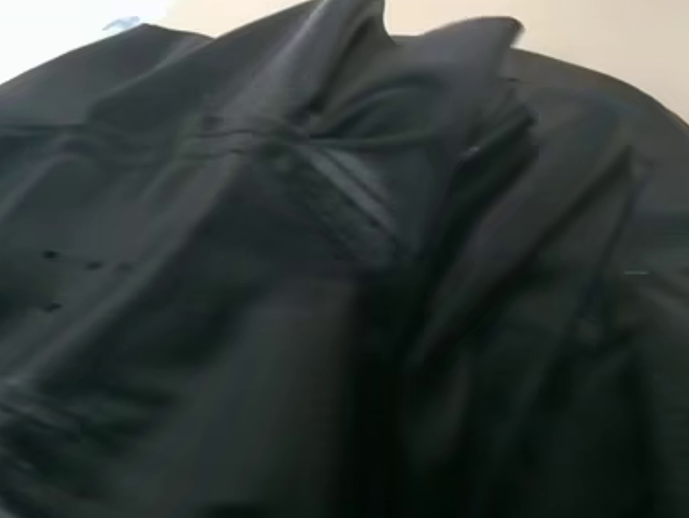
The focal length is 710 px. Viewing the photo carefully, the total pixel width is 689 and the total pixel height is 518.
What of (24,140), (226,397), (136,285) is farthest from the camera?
(24,140)

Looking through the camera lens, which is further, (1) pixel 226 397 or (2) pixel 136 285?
(2) pixel 136 285

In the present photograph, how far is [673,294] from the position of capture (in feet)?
0.276

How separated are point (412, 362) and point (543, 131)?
0.049 metres

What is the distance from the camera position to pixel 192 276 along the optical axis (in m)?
0.097

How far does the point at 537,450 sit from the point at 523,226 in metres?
0.034

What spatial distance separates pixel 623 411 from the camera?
8.9cm

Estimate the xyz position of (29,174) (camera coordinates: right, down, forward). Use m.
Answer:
(-0.053, -0.014, 0.126)

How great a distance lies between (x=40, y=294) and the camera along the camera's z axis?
10.9 centimetres

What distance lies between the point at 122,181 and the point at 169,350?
0.041 metres

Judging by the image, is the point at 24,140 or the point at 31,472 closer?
the point at 31,472

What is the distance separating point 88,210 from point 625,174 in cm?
8.8

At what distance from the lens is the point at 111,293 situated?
10.0 cm

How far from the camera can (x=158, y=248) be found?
4.02 inches

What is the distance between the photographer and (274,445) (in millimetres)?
67

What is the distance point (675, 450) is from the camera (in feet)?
0.235

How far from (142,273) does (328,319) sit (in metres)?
0.031

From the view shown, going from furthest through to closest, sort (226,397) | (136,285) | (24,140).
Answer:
(24,140), (136,285), (226,397)

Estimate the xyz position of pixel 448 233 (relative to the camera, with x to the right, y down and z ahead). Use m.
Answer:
(0.015, -0.004, 0.105)

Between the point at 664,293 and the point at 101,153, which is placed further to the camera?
the point at 101,153

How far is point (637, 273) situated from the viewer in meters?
0.102

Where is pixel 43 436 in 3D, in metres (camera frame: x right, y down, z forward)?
(-0.036, 0.021, 0.090)

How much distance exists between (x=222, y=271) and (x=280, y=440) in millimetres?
35
